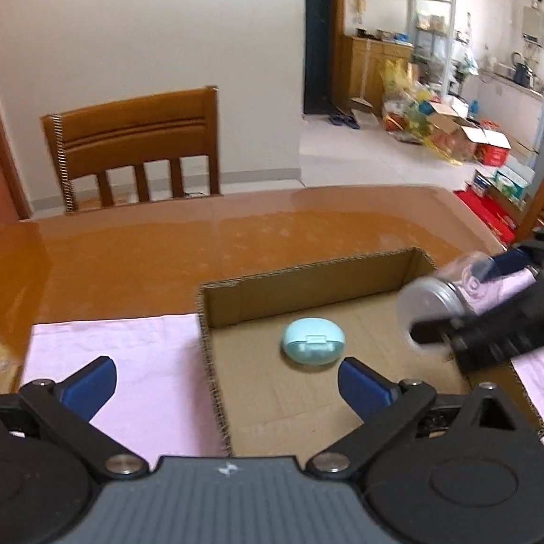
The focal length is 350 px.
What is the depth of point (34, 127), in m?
1.72
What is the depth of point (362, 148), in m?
2.61
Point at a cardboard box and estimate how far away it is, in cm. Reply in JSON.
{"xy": [274, 406], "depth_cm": 28.9}
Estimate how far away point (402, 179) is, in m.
2.21
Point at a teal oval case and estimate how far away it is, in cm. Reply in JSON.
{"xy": [311, 340], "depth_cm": 31.2}
